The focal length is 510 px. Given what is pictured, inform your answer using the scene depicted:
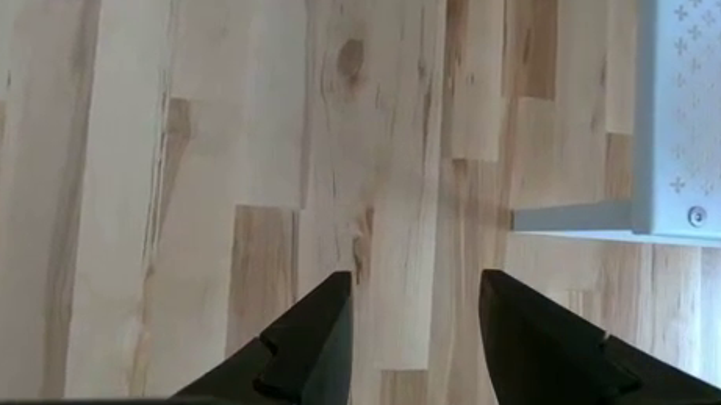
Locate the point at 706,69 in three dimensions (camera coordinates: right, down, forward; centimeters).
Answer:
(16.1, -6.2, 23.2)

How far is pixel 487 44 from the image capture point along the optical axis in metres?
0.362

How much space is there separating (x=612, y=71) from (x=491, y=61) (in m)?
0.100

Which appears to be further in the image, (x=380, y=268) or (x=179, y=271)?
(x=380, y=268)

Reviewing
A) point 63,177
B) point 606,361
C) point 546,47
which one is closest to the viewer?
point 606,361

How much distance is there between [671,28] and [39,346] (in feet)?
1.216

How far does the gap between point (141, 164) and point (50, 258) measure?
74 mm

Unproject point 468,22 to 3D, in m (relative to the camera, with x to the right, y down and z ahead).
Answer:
(0.077, -0.128, 0.360)

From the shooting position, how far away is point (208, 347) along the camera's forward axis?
31.2 cm

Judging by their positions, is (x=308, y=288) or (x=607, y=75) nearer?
(x=308, y=288)

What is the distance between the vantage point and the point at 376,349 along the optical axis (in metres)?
0.332

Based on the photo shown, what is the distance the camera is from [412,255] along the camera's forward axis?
0.341 meters

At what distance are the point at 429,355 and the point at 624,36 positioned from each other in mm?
284

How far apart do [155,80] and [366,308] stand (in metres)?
0.195

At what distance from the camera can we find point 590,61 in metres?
0.379

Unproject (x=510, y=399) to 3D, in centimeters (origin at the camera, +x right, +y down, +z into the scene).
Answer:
(2.6, 3.4, 8.6)

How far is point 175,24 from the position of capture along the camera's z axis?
1.046 feet

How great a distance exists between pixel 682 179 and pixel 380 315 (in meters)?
0.191

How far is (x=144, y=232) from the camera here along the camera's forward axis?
0.308 meters

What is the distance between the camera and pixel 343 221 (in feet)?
1.093

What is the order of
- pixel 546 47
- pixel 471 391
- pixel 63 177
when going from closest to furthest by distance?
pixel 63 177 → pixel 471 391 → pixel 546 47

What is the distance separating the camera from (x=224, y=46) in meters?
0.324
